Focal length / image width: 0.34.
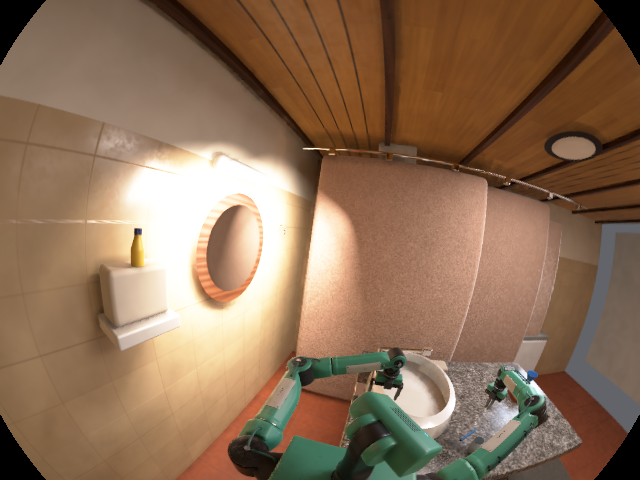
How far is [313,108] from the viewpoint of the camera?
1.379m

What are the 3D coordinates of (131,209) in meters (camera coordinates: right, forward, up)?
(-0.720, 0.616, 0.117)

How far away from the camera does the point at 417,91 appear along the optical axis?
0.944 metres

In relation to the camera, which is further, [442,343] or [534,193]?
[534,193]

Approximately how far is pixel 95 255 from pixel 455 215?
2226 millimetres

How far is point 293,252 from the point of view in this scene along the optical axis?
2.383 metres

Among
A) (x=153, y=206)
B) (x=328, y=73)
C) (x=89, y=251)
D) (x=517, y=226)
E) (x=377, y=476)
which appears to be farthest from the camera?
(x=517, y=226)

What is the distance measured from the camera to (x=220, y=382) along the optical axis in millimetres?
1265

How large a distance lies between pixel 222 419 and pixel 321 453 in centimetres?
156.4

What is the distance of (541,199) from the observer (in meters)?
1.849

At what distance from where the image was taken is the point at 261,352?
1901mm

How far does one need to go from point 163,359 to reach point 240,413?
4.179 ft

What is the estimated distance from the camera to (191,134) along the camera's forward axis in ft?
2.712

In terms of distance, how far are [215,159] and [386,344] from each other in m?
1.936

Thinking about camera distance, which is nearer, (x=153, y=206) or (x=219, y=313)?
(x=153, y=206)

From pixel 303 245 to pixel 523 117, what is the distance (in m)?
2.508

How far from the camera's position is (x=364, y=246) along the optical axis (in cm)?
180.0

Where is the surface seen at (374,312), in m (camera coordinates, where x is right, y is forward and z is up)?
(0.472, 1.793, -0.628)

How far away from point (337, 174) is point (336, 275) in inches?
34.37

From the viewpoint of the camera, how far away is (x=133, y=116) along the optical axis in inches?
20.18

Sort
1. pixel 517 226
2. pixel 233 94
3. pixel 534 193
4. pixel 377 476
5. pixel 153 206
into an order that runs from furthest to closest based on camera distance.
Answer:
pixel 534 193
pixel 517 226
pixel 233 94
pixel 153 206
pixel 377 476

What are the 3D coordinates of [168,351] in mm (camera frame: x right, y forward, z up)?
(-772, 831, -568)
